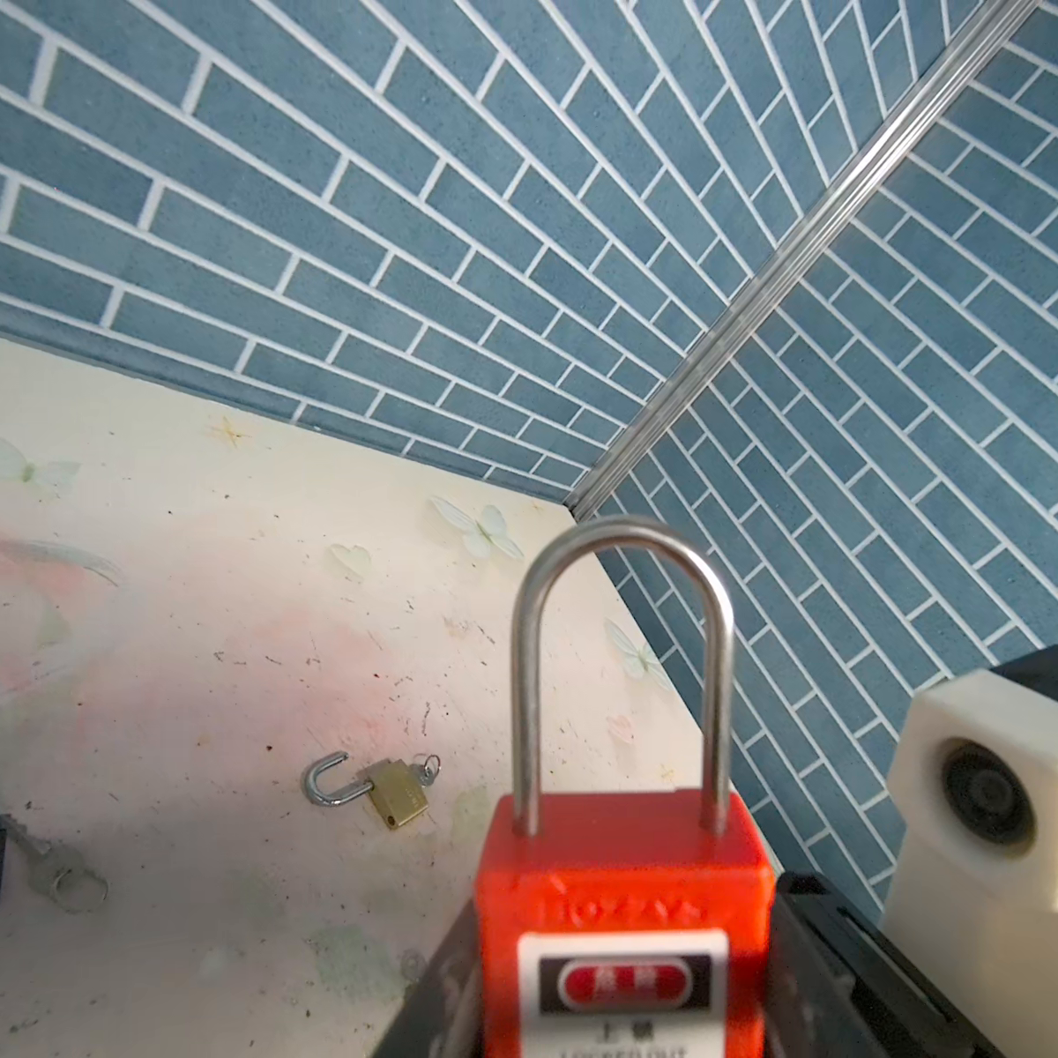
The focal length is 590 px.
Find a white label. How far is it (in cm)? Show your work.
Location: (614, 994)
Opposite edges: (519, 994), (726, 994)
Span in pixels = 726 - 519 = 207 px
Real span: about 2.7 cm
Depth = focal length * real span / span in pixels = 590 * 2.7 / 207 = 7.7 cm
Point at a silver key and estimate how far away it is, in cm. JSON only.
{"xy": [61, 875], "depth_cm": 24.8}
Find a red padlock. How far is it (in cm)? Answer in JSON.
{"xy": [625, 887], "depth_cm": 7.6}
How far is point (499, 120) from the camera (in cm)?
47.9
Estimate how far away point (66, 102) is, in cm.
35.5
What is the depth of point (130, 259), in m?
0.425
